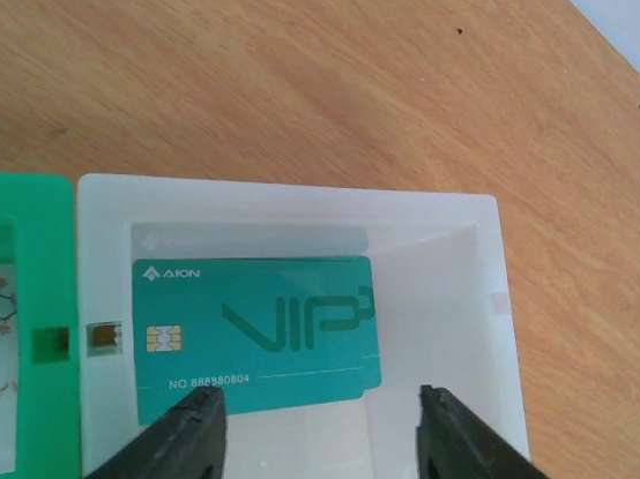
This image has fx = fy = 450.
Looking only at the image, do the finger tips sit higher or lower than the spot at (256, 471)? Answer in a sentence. The finger tips are higher in the image.
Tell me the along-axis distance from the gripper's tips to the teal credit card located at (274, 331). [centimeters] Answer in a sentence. The gripper's remaining advance to be level with the teal credit card located at (274, 331) is 6.7 cm.
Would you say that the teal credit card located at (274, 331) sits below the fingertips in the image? No.
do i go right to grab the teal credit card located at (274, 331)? No
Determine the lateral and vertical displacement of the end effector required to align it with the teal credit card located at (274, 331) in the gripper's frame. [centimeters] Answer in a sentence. The alignment correction needed for the teal credit card located at (274, 331) in the tool frame is 1.8 cm to the left and 2.7 cm down.
